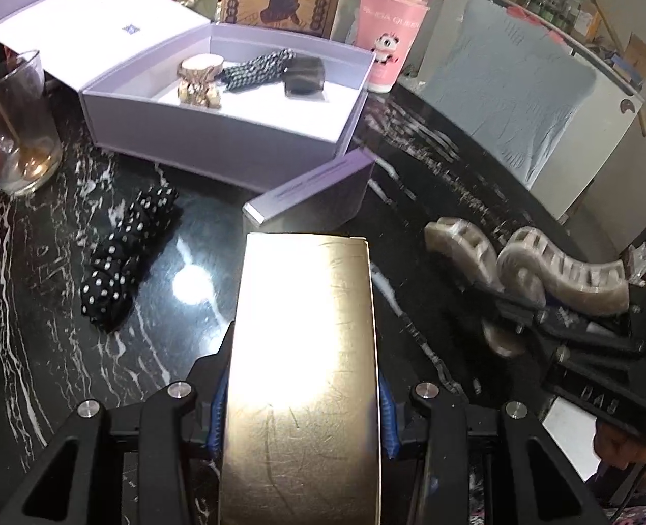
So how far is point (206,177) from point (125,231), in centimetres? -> They're about 8.5 centimetres apart.
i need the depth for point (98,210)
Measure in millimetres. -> About 186 millimetres from the camera.
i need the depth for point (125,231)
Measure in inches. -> About 6.2 inches.
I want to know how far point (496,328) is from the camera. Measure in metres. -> Close to 0.145 metres.
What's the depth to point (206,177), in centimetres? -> About 22.1 centimetres.
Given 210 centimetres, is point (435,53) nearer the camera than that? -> yes
